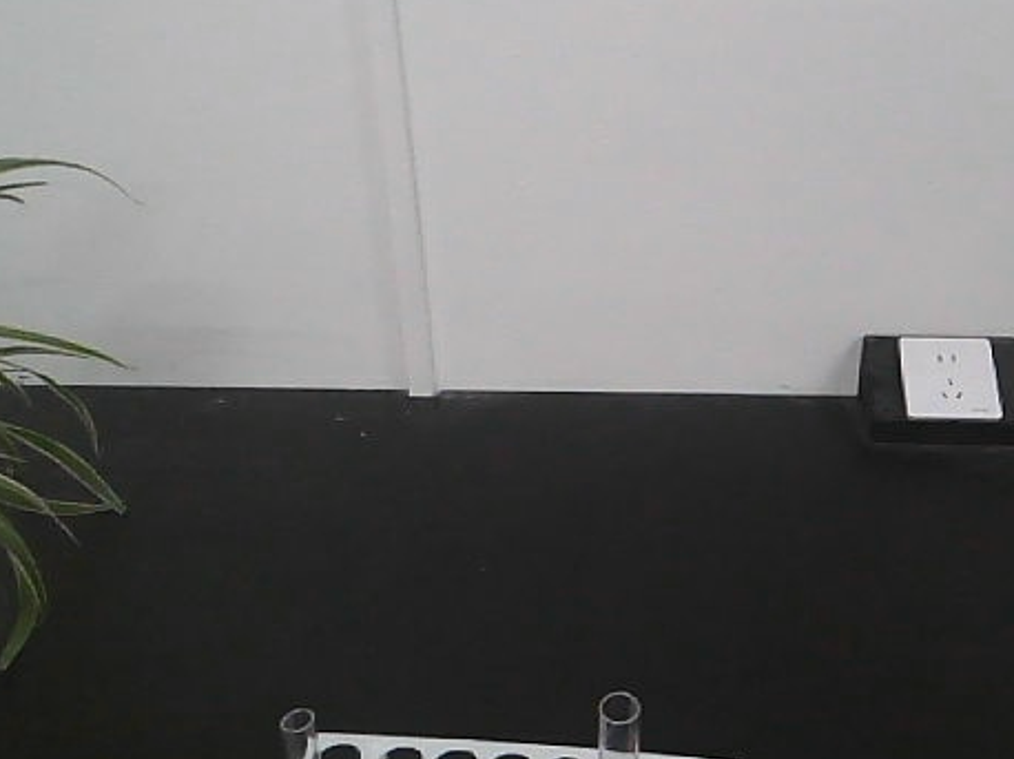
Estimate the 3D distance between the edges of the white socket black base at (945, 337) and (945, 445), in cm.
10.4
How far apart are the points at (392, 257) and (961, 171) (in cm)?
53.2
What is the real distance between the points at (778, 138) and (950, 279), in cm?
21.6
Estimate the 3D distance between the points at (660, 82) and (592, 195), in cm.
12.2
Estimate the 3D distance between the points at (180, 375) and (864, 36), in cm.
74.5
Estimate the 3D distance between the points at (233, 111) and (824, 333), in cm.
58.6
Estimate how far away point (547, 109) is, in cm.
97.2
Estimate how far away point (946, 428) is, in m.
0.987
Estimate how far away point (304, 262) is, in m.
1.043
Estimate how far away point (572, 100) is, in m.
0.968
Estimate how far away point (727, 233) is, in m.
1.017
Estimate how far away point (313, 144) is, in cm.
99.4
